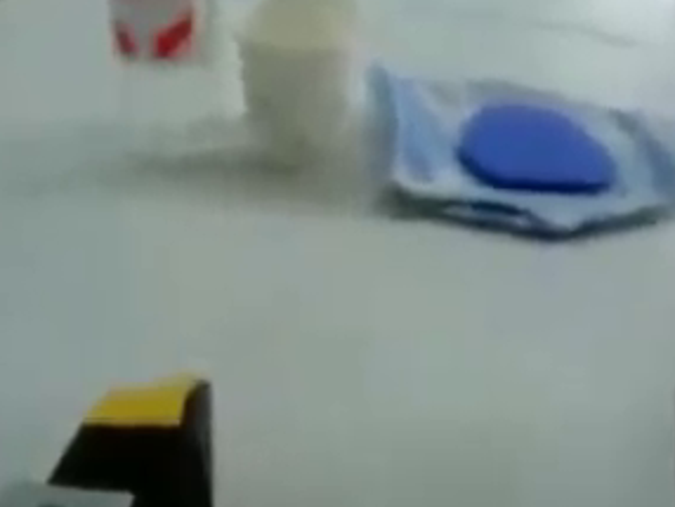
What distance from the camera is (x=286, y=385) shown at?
197mm

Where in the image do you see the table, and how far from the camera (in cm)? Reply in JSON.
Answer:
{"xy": [371, 336], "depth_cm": 21.5}

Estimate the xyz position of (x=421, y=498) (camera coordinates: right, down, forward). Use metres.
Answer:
(0.027, 0.093, 0.171)

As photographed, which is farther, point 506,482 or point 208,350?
point 208,350

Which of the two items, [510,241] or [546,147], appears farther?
[546,147]

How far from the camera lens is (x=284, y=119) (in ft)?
0.800

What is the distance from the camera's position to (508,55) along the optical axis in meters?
0.390

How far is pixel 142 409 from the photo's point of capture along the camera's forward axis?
0.348ft

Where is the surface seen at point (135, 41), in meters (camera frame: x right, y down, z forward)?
(-0.099, -0.094, 0.207)

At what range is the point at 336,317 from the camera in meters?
0.219

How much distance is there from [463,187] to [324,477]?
6.58 inches

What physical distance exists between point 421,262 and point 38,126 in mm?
250

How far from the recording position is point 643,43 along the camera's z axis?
1.546 feet

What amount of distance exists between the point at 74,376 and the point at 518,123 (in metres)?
0.289

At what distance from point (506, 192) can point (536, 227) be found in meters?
0.028

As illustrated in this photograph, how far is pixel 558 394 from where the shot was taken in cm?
20.1

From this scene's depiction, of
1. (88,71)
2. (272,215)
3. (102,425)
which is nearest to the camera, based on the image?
(102,425)

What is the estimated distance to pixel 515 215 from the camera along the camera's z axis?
25.8 centimetres
